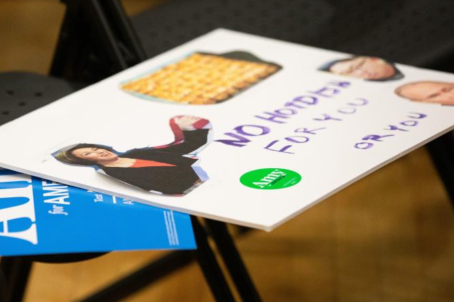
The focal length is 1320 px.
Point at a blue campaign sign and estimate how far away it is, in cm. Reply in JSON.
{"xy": [21, 210], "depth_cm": 178.5}
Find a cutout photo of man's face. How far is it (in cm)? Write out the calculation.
Location: (364, 68)
Opposite edges: (329, 67), (396, 70)
Span in pixels = sqrt((396 - 329)^2 + (70 - 67)^2) = 67 px
True span: about 10.6 cm
Depth = focal length * true span / span in pixels = 1320 * 10.6 / 67 = 208.8 cm
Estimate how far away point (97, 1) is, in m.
2.344
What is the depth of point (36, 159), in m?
1.881
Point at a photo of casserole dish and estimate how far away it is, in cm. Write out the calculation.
Location: (203, 78)
Opposite edges: (123, 89), (280, 66)
Span in pixels = sqrt((280 - 123)^2 + (89 - 66)^2) = 159 px
True span: about 25.5 cm
Depth = focal length * true span / span in pixels = 1320 * 25.5 / 159 = 211.7 cm
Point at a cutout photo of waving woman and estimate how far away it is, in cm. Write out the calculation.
Location: (150, 160)
Opposite edges: (57, 159), (208, 142)
Span in pixels = sqrt((208 - 57)^2 + (159 - 142)^2) = 152 px
True span: about 21.5 cm
Depth = focal length * true span / span in pixels = 1320 * 21.5 / 152 = 186.7 cm
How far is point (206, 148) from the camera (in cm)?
188.1
